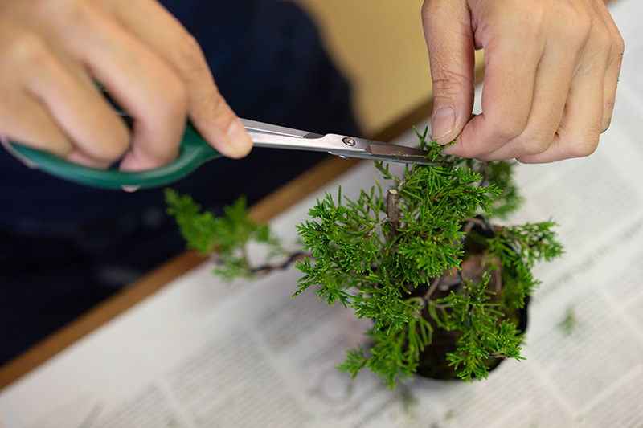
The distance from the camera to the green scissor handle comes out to 26.1 cm.
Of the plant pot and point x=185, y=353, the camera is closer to the plant pot.
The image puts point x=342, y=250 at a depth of 26.8 cm.
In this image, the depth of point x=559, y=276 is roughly 41.4 cm.
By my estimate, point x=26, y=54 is 23.9 cm from the camera.
